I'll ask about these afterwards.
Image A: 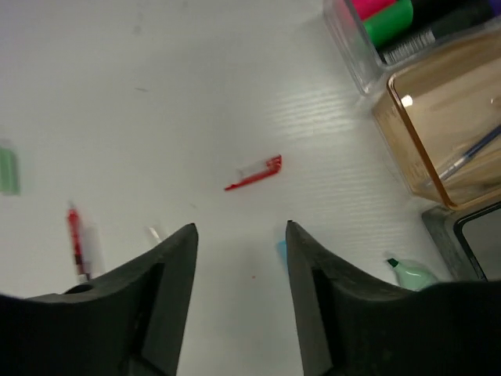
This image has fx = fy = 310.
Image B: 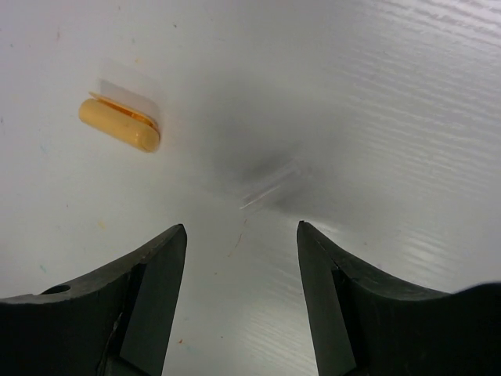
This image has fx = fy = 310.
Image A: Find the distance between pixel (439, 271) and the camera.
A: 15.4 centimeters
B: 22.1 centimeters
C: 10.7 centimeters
B
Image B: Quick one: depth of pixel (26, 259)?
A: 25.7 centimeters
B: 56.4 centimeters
A
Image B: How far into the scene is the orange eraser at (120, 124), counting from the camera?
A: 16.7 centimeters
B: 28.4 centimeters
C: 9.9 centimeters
A
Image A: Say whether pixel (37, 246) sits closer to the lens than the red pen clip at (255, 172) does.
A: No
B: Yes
A
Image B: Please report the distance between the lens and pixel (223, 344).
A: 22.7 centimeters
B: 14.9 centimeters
A
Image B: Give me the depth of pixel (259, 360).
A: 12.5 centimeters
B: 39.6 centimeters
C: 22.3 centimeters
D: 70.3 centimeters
C
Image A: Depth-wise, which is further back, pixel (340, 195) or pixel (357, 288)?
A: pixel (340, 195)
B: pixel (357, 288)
A
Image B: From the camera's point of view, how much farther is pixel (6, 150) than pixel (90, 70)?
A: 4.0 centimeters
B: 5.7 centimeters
A
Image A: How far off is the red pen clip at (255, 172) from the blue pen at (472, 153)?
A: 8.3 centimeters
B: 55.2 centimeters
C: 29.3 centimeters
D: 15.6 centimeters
D
